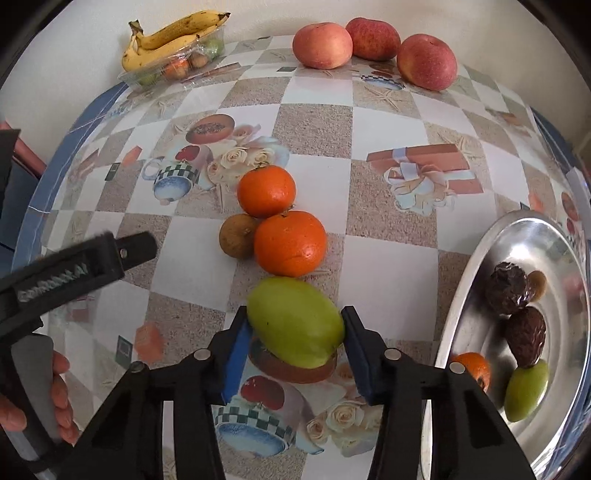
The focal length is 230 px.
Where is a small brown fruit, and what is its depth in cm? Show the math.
Pixel: (236, 235)
Endpoints: (231, 257), (246, 213)
Size in pixels = √((246 - 231)² + (257 - 213)²) = 46 px
Physical size ≈ 2.8 cm
Distance from the camera = focal length · physical size / size in pixels = 230 · 2.8 / 46 = 14.0 cm
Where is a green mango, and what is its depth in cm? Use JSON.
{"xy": [294, 322], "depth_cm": 9.7}
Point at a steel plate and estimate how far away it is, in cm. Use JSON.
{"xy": [465, 295], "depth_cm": 9.4}
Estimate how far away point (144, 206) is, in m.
0.17
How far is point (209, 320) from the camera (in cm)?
13.7
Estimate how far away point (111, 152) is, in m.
0.21
